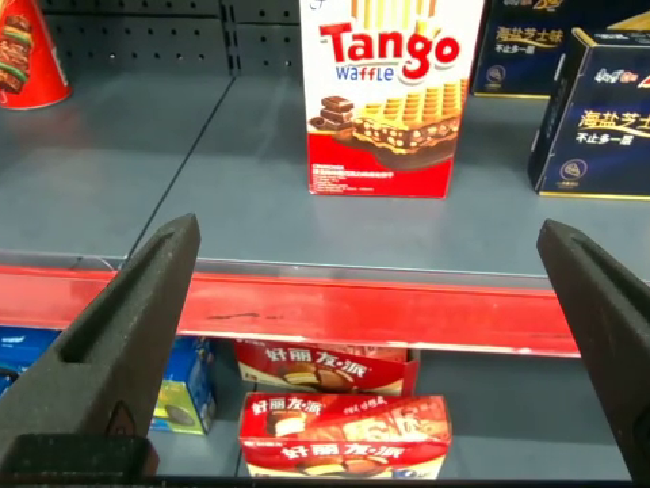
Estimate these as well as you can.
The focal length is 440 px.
What's the straight distance from the spot at pixel x=630, y=330 over to the spot at pixel x=247, y=94 (millimeters)? Roughly is fine. Answer in JSON.
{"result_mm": 430}
What's the straight distance from the spot at pixel x=267, y=302 over to the spot at pixel x=15, y=103 (millimeters)? Roughly is fine. Answer in JSON.
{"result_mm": 344}
What's the straight distance from the spot at pixel x=136, y=309 over to the spot at pixel x=387, y=332 (millimeters)? Roughly is fine. Answer in JSON.
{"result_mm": 205}
Range to the spot at pixel x=136, y=309 (millimeters)? Roughly is fine. Answer in JSON.
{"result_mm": 90}
The spot at pixel x=630, y=330 — depth (millimeters)? Roughly is fine. Answer in JSON.
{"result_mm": 83}
Tell me if the spot at pixel x=15, y=103 is farther away than the spot at pixel x=267, y=302. Answer in JSON.
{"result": true}
Compute the depth of the spot at pixel x=247, y=94 in camera coordinates. I need it in millimeters. Roughly is fine. Answer in JSON.
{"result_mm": 453}
